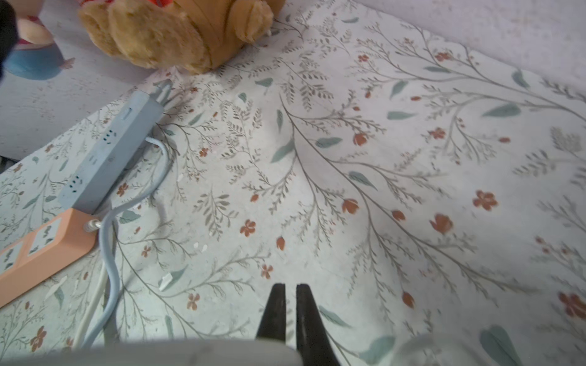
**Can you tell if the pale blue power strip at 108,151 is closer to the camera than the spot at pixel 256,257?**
no

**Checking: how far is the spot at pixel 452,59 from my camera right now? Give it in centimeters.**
The camera is 24.7 centimeters from the spot at pixel 452,59.

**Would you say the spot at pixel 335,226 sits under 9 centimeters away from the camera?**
no

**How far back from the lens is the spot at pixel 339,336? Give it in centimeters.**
I'd estimate 16.1 centimeters.

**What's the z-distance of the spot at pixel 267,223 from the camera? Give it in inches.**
Somewhere near 8.5 inches.

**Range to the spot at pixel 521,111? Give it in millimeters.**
I'd estimate 200 millimeters.

